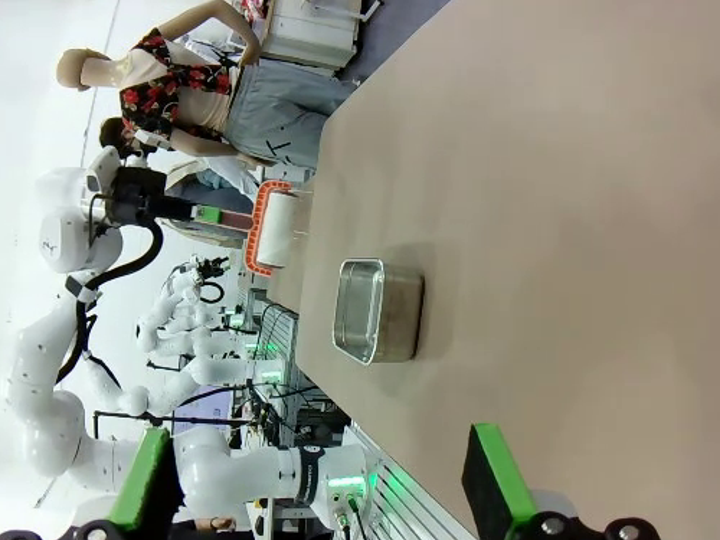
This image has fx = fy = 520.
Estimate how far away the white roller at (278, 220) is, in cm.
71.7
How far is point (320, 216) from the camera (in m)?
1.151
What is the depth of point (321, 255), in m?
1.097
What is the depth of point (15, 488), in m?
4.185
